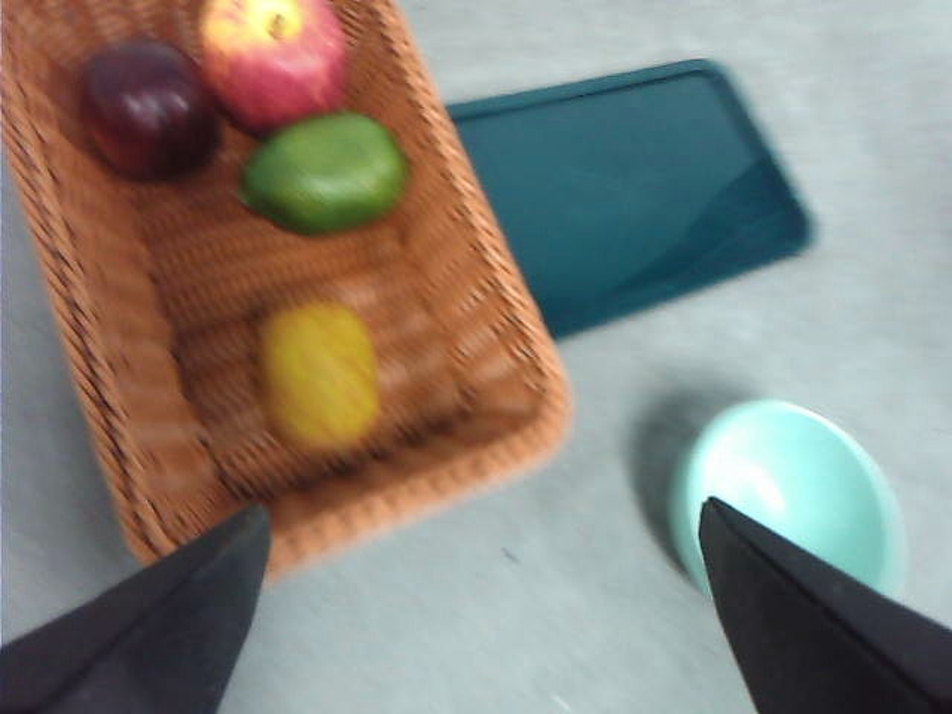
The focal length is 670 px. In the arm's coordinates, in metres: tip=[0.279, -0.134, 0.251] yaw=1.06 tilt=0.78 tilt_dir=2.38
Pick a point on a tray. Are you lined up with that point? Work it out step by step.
Tray: pixel (631, 186)
Going straight down, the gripper lands at: (380, 597)
Gap right in the image: about 0.150 m
Gap up in the image: about 0.258 m
Image right, in the arm's axes = (cos(yaw), sin(yaw)) = (cos(1.06), sin(1.06)) = (0.489, 0.872)
Image up, in the arm's axes = (-sin(yaw), cos(yaw)) = (-0.872, 0.489)
Move = gap right * image right + gap up * image up = 0.150 * (0.489, 0.872) + 0.258 * (-0.872, 0.489) = (-0.152, 0.257) m
Target = tip + move = (0.279, -0.134) + (-0.152, 0.257) = (0.127, 0.123) m
Length of the move = sqrt((-0.152)^2 + 0.257^2) = 0.299 m
Lined up (within 0.02 m)? 0.299 >= 0.02, so no
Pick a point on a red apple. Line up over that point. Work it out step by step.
Red apple: pixel (275, 58)
Going straight down, the gripper lands at: (380, 597)
Gap right in the image: about -0.070 m
Gap up in the image: about 0.235 m
Image right, in the arm's axes = (cos(yaw), sin(yaw)) = (cos(1.06), sin(1.06)) = (0.489, 0.872)
Image up, in the arm's axes = (-sin(yaw), cos(yaw)) = (-0.872, 0.489)
Move = gap right * image right + gap up * image up = -0.070 * (0.489, 0.872) + 0.235 * (-0.872, 0.489) = (-0.239, 0.054) m
Target = tip + move = (0.279, -0.134) + (-0.239, 0.054) = (0.040, -0.080) m
Length of the move = sqrt((-0.239)^2 + 0.054^2) = 0.245 m
Lined up before moving (within 0.02 m)? 0.245 >= 0.02, so no
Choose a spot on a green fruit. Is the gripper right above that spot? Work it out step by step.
Green fruit: pixel (326, 173)
Going straight down, the gripper lands at: (380, 597)
Gap right in the image: about -0.043 m
Gap up in the image: about 0.191 m
Image right, in the arm's axes = (cos(yaw), sin(yaw)) = (cos(1.06), sin(1.06)) = (0.489, 0.872)
Image up, in the arm's axes = (-sin(yaw), cos(yaw)) = (-0.872, 0.489)
Move = gap right * image right + gap up * image up = -0.043 * (0.489, 0.872) + 0.191 * (-0.872, 0.489) = (-0.188, 0.056) m
Target = tip + move = (0.279, -0.134) + (-0.188, 0.056) = (0.091, -0.078) m
Length of the move = sqrt((-0.188)^2 + 0.056^2) = 0.196 m
Lined up (within 0.02 m)? 0.196 >= 0.02, so no
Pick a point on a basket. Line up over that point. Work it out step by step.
Basket: pixel (491, 320)
Going straight down, the gripper lands at: (380, 597)
Gap right in the image: about 0.044 m
Gap up in the image: about 0.129 m
Image right, in the arm's axes = (cos(yaw), sin(yaw)) = (cos(1.06), sin(1.06)) = (0.489, 0.872)
Image up, in the arm's axes = (-sin(yaw), cos(yaw)) = (-0.872, 0.489)
Move = gap right * image right + gap up * image up = 0.044 * (0.489, 0.872) + 0.129 * (-0.872, 0.489) = (-0.091, 0.101) m
Target = tip + move = (0.279, -0.134) + (-0.091, 0.101) = (0.188, -0.033) m
Length of the move = sqrt((-0.091)^2 + 0.101^2) = 0.136 m
Lined up before moving (within 0.02 m)? 0.136 >= 0.02, so no
